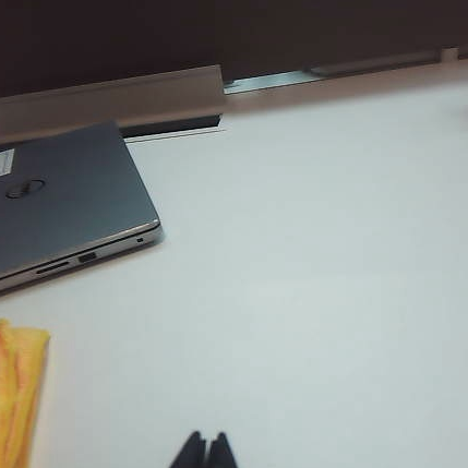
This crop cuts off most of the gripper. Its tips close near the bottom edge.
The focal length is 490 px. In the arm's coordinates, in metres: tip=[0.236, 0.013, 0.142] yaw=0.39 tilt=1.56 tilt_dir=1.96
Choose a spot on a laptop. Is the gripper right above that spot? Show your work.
Laptop: pixel (22, 219)
Where the gripper would land: below the picture
Offset right in the picture ≈ -0.234 m
Offset up in the picture ≈ 0.346 m
Picture right, in the arm's axes = (cos(yaw), sin(yaw)) = (cos(0.39), sin(0.39)) = (0.925, 0.380)
Picture up, in the arm's axes = (-sin(yaw), cos(yaw)) = (-0.380, 0.925)
Move = offset right × picture right + offset up × picture up = -0.234 × (0.925, 0.380) + 0.346 × (-0.380, 0.925) = (-0.348, 0.231) m
Target = tip + move = (0.236, 0.013) + (-0.348, 0.231) = (-0.112, 0.244) m
Distance to move = √((-0.348)² + 0.231²) = 0.418 m
Lined up (within 0.02 m)? 0.418 ≥ 0.02, so no
